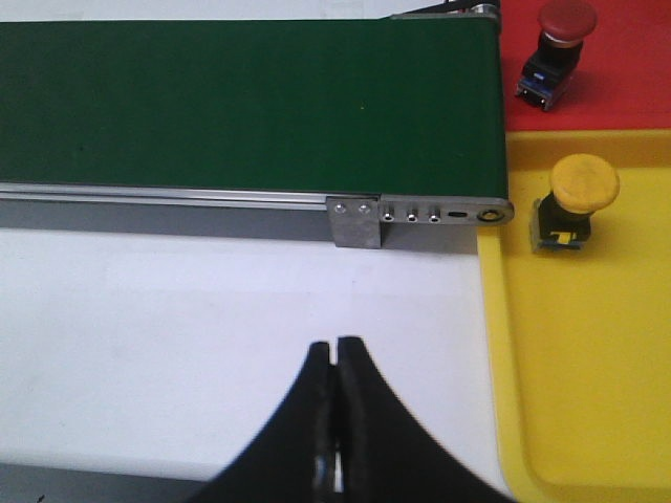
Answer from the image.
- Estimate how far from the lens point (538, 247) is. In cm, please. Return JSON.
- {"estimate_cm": 35.1}
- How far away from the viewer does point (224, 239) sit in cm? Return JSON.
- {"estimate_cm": 39.3}
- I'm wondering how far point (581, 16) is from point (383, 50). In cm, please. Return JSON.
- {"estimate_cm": 13.4}
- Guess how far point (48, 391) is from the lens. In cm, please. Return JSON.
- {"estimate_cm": 35.4}
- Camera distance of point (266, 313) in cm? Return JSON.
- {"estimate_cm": 36.3}
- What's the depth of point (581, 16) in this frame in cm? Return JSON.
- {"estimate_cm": 35.1}
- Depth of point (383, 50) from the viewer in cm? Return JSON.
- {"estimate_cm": 36.7}
